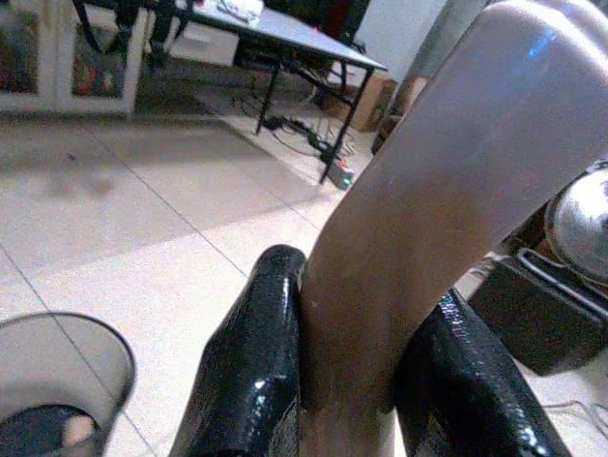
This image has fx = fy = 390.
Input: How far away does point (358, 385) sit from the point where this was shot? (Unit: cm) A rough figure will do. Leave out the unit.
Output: 7
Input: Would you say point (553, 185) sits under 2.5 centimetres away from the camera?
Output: Nope
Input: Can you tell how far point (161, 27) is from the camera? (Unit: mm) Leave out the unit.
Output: 870
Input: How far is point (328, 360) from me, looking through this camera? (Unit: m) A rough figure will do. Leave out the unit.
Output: 0.07
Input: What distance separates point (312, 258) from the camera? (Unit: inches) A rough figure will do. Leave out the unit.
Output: 3
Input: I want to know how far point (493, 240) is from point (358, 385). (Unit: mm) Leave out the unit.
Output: 33
